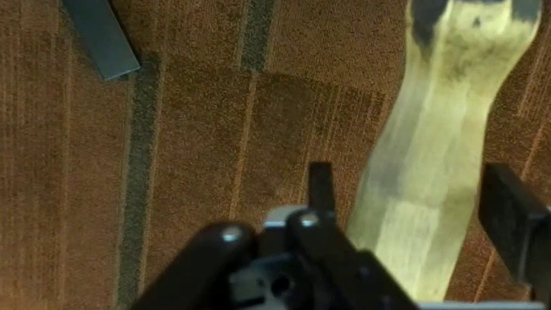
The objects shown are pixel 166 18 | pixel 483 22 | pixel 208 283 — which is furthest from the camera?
pixel 166 18

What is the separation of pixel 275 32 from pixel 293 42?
0.040 m

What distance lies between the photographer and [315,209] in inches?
5.09

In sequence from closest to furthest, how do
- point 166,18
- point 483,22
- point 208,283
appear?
1. point 208,283
2. point 483,22
3. point 166,18

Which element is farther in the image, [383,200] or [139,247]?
[139,247]

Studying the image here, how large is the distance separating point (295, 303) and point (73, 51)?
97.9cm

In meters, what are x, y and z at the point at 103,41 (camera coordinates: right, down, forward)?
(-0.319, -0.213, 0.962)

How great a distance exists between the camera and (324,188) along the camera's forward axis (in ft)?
0.466

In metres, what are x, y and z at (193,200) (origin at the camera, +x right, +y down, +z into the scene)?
(-0.177, 0.099, 1.119)

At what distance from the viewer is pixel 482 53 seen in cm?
15.5

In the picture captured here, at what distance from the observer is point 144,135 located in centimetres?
105.8

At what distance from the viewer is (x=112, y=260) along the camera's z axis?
117.2 centimetres

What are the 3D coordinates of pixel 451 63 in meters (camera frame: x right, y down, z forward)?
(0.057, -0.030, 0.158)

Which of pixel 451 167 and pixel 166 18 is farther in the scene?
pixel 166 18

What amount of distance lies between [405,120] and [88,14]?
2.939ft

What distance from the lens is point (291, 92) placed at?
102.8cm

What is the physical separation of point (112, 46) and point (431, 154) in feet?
2.953

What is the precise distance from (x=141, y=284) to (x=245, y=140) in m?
0.429

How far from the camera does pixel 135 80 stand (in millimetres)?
1013

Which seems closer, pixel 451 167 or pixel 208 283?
pixel 208 283

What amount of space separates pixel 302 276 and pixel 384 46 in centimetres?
93.7

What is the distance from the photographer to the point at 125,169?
1.086 meters

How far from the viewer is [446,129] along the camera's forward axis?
6.48 inches
